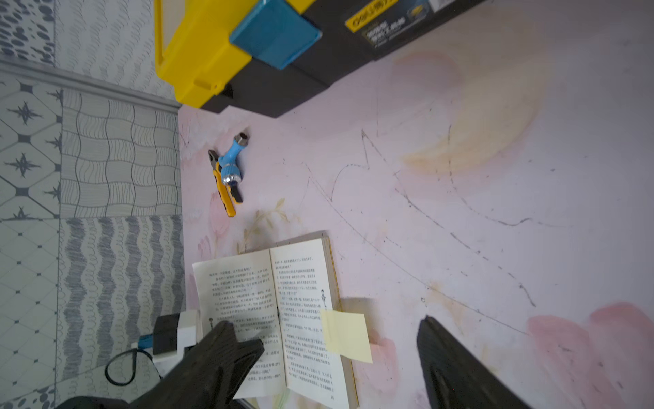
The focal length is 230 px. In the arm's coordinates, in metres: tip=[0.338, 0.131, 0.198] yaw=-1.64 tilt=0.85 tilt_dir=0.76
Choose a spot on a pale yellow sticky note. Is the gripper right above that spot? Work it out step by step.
Pale yellow sticky note: pixel (343, 326)
Going straight down, the gripper lands at: (439, 264)
Gap right in the image ≈ -0.112 m
Gap up in the image ≈ -0.085 m
Image right, in the arm's axes = (cos(yaw), sin(yaw)) = (cos(-1.64), sin(-1.64)) = (-0.069, -0.998)
Image up, in the arm's axes = (-sin(yaw), cos(yaw)) = (0.998, -0.069)
Move = gap right × image right + gap up × image up = -0.112 × (-0.069, -0.998) + (-0.085) × (0.998, -0.069) = (-0.077, 0.118) m
New position = tip + move = (0.338, 0.131) + (-0.077, 0.118) = (0.261, 0.249) m
Distance to move = √((-0.077)² + 0.118²) = 0.141 m
Lined up (within 0.02 m)? 0.141 ≥ 0.02, so no
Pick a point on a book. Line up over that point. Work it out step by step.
Book: pixel (269, 290)
Going straight down, the gripper lands at: (439, 264)
Gap right in the image ≈ -0.263 m
Gap up in the image ≈ -0.071 m
Image right, in the arm's axes = (cos(yaw), sin(yaw)) = (cos(-1.64), sin(-1.64)) = (-0.069, -0.998)
Image up, in the arm's axes = (-sin(yaw), cos(yaw)) = (0.998, -0.069)
Move = gap right × image right + gap up × image up = -0.263 × (-0.069, -0.998) + (-0.071) × (0.998, -0.069) = (-0.053, 0.267) m
New position = tip + move = (0.338, 0.131) + (-0.053, 0.267) = (0.285, 0.398) m
Distance to move = √((-0.053)² + 0.267²) = 0.272 m
Lined up already (within 0.02 m)? 0.272 ≥ 0.02, so no
